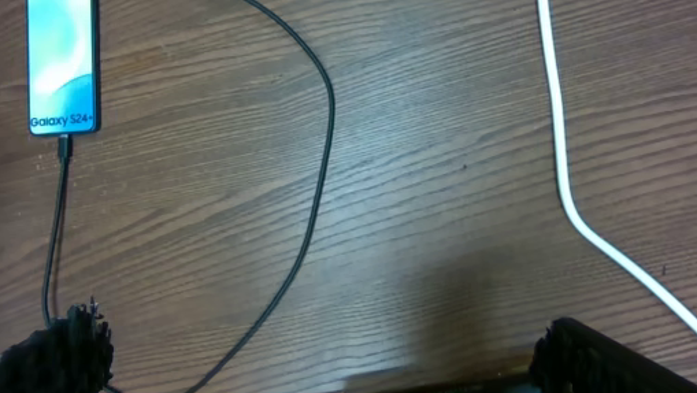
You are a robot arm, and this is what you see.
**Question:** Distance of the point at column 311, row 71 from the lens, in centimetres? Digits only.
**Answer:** 39.7

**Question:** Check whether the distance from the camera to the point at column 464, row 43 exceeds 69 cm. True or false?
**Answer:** false

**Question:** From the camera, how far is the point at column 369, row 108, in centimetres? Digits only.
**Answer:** 39.2

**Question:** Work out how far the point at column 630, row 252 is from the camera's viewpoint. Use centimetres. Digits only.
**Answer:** 36.8

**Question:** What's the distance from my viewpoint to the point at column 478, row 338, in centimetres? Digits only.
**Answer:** 38.5

